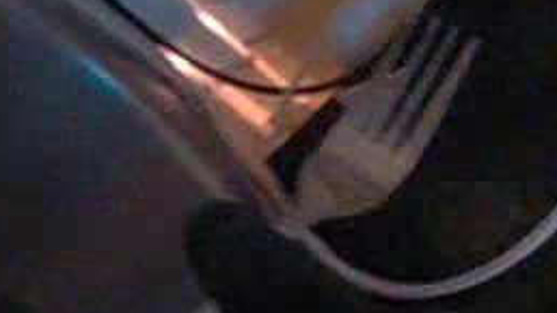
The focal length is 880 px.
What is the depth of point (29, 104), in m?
0.458
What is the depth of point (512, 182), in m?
0.464
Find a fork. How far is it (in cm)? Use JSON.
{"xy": [370, 150], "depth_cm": 52.1}
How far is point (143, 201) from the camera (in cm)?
48.1
